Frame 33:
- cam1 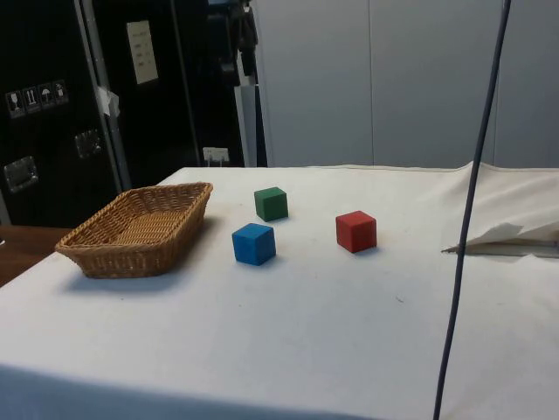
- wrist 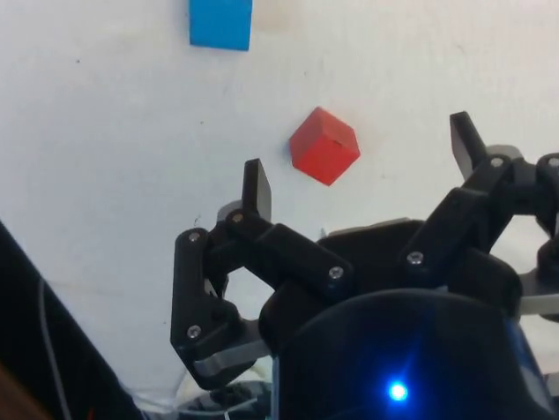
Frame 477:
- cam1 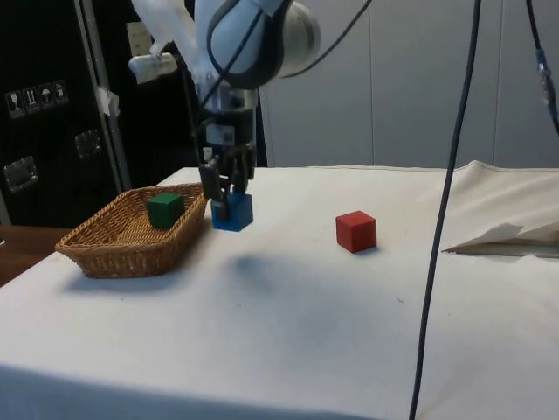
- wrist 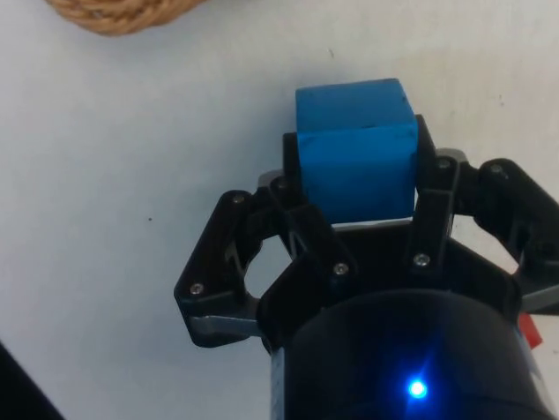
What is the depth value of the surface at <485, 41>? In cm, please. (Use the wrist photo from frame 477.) 30.0cm
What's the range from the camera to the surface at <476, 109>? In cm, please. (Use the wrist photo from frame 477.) 32.3cm
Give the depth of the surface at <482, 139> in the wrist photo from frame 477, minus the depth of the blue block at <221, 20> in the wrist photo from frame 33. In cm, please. -10.4cm
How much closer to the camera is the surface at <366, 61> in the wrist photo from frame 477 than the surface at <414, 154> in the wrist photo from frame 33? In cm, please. 29.2cm
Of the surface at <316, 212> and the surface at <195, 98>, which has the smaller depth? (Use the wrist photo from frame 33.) the surface at <195, 98>
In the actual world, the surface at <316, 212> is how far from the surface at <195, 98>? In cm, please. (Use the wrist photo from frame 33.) 20.5cm
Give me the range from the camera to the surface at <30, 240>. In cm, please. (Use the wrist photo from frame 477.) 39.2cm
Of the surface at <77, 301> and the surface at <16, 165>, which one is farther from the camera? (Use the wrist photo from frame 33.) the surface at <77, 301>
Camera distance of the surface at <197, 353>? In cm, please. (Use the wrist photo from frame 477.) 45.8cm
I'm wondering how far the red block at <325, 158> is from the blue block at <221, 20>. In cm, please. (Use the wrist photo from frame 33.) 16.9cm
